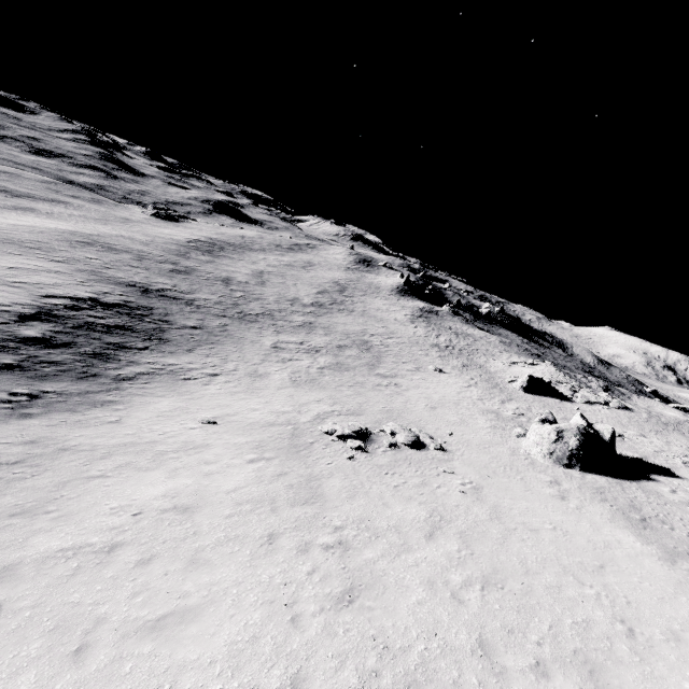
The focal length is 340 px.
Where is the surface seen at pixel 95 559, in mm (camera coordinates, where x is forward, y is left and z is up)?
(8883, 6426, -5538)

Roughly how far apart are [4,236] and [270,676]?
51.2 metres

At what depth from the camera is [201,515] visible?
36.5 feet

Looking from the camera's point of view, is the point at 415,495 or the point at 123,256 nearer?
the point at 415,495

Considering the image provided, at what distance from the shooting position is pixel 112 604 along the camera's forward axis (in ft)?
25.5

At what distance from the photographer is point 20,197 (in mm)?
72500

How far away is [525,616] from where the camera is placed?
343 inches

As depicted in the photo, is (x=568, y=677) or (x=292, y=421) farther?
(x=292, y=421)

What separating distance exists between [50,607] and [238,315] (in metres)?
36.8

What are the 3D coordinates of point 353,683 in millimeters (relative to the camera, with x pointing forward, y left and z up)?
(6680, -177, -6565)

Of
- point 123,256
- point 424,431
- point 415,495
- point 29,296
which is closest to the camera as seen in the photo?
point 415,495

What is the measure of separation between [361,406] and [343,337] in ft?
81.1

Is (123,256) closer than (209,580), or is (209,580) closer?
(209,580)

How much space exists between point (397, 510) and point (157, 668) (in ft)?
27.2

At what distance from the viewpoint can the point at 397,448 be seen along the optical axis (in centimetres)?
1866

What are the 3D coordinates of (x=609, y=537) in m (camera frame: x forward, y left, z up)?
(12.59, -9.70, -7.06)

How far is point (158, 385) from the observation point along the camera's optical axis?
70.5ft

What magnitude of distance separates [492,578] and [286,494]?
7155 millimetres

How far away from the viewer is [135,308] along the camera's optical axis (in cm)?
3198

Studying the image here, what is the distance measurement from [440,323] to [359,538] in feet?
220

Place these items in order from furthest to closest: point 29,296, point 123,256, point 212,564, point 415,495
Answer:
point 123,256 > point 29,296 > point 415,495 > point 212,564

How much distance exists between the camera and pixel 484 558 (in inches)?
420

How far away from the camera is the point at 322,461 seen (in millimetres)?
15945
